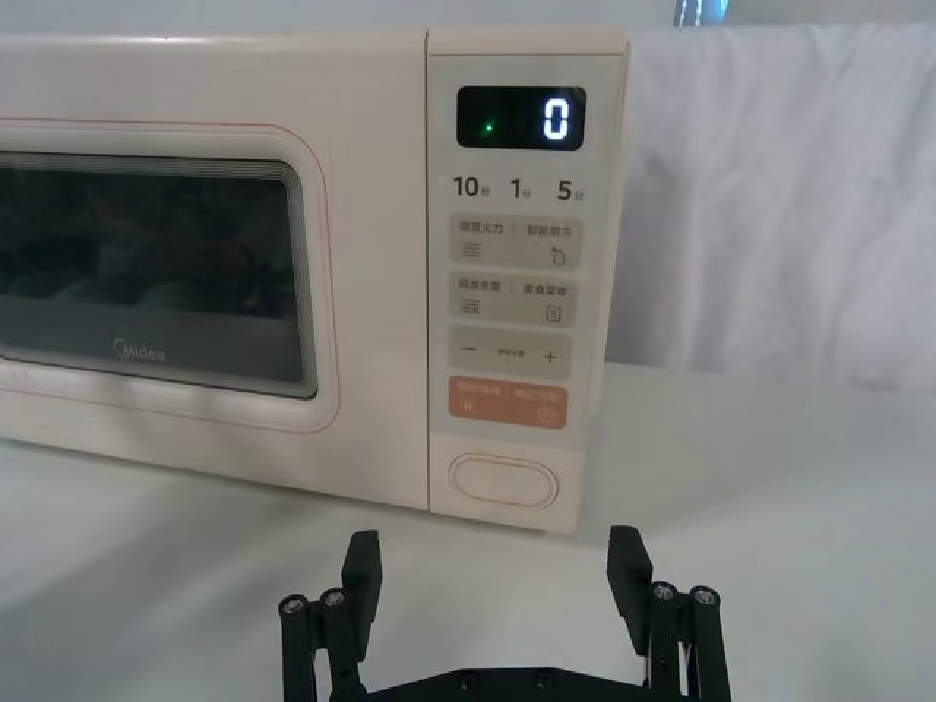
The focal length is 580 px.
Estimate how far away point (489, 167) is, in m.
0.24
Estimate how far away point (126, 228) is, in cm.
30.3
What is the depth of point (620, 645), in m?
0.26
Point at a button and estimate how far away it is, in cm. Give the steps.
Pixel: (499, 477)
Edge pixels: (450, 472), (557, 488)
Size in the image = sqrt((557 - 450)**2 + (488 - 472)**2) = 108 px
Actual size ~ 5.7 cm
Depth = focal length * actual size / size in the image = 580 * 5.7 / 108 = 30.6 cm
